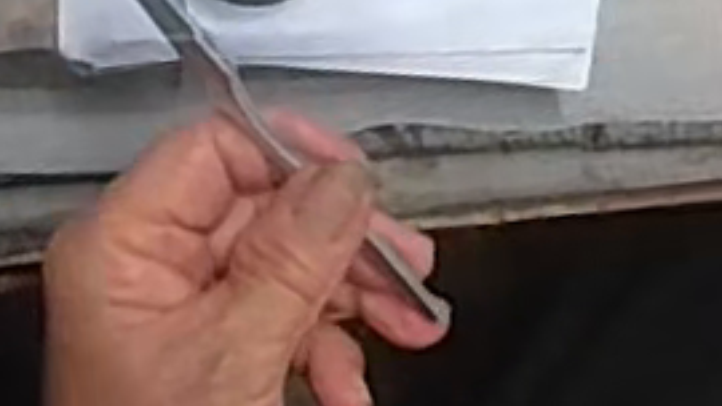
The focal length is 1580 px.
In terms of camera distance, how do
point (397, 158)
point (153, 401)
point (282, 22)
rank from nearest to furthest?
point (153, 401) → point (282, 22) → point (397, 158)

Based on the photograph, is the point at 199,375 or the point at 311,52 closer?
the point at 199,375

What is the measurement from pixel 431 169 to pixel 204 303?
0.408ft

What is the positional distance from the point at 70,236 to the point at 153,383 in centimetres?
3.8

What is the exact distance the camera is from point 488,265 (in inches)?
22.19

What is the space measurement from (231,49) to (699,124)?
13.4cm

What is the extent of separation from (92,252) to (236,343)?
3.6 cm

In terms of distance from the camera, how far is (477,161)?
439 millimetres

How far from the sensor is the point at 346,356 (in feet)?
1.181

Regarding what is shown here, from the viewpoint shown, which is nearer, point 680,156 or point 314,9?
point 314,9

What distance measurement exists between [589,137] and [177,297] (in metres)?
0.148

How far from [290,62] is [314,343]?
0.252ft

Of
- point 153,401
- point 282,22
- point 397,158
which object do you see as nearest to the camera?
point 153,401

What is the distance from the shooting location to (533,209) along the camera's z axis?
455 millimetres

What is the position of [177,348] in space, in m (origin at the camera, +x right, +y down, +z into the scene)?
(-0.037, 0.030, 0.321)

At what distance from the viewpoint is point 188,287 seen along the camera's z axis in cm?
33.5

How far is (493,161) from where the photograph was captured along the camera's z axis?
439mm

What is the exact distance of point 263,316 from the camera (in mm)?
331

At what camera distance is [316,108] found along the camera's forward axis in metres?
0.418

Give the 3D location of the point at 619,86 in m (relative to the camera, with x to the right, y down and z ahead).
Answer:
(0.071, -0.032, 0.436)

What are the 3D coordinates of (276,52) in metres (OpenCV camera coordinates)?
(-0.021, -0.038, 0.396)

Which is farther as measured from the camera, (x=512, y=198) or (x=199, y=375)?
(x=512, y=198)

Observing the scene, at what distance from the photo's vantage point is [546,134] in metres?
0.435
